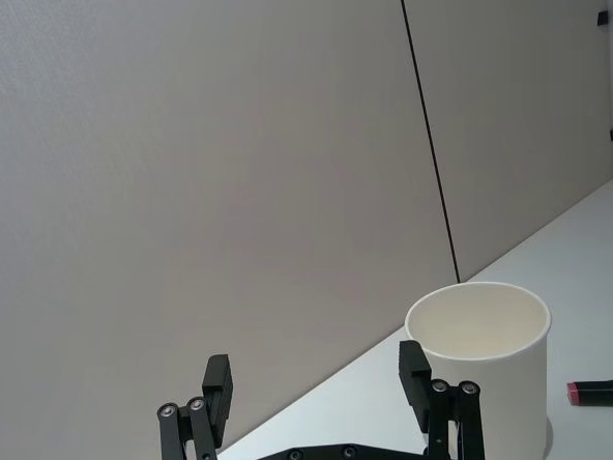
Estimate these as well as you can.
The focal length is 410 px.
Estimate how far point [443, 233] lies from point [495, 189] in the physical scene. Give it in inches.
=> About 4.3 inches
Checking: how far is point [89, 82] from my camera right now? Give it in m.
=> About 0.285 meters
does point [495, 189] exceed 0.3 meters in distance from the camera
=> Yes
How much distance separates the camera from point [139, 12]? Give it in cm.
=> About 29.6 centimeters
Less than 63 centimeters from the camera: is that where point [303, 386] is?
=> Yes
